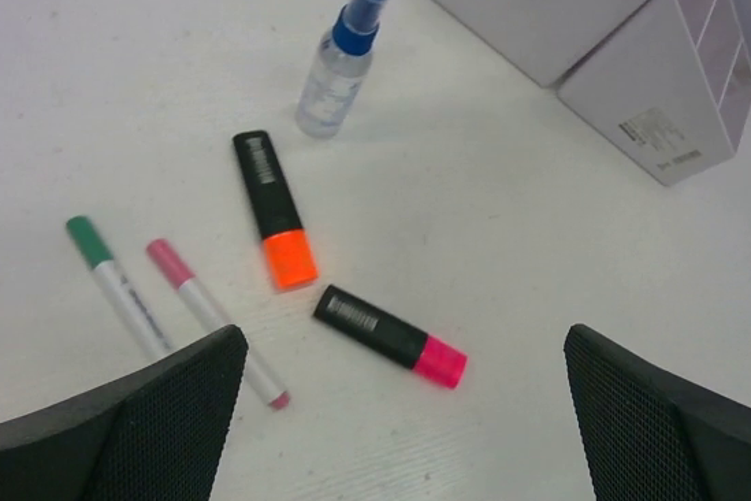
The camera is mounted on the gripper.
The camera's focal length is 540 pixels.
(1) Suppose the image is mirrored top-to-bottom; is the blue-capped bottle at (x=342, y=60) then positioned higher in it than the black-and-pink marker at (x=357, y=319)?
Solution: no
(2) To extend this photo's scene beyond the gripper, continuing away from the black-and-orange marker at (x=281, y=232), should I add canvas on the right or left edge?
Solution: right
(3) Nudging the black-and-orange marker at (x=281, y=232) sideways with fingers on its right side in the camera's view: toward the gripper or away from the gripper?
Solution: away from the gripper
